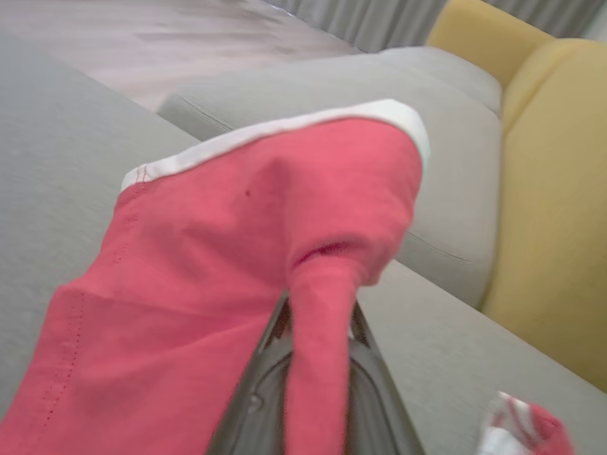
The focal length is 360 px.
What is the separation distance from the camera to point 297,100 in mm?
610

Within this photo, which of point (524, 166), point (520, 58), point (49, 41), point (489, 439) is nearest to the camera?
point (489, 439)

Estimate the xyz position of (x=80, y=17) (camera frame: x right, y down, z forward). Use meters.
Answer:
(-0.978, -0.919, 1.661)

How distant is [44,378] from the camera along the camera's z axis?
0.401 feet

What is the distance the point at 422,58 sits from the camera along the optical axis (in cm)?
166.3

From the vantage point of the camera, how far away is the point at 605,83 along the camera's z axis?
0.625 metres

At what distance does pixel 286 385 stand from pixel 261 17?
3419mm

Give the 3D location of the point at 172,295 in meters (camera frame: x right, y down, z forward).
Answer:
(-0.043, 0.022, 0.117)

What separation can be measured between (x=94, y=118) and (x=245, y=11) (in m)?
3.096

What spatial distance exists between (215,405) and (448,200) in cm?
51.4

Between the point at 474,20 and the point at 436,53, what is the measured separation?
582mm

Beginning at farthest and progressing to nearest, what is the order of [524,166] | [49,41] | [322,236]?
[49,41], [524,166], [322,236]

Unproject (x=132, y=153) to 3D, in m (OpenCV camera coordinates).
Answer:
(-0.143, -0.061, 0.311)

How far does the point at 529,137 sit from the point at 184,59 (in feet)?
4.700

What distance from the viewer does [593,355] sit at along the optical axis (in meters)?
0.371

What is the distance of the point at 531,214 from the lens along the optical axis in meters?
0.551

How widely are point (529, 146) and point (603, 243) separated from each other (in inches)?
22.60

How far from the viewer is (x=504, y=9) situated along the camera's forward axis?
299.0cm

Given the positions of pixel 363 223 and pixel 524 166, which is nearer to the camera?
pixel 363 223

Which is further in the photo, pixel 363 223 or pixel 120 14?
pixel 120 14

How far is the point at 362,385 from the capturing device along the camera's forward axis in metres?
0.064

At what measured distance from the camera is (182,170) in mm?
156

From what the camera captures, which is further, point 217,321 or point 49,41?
point 49,41
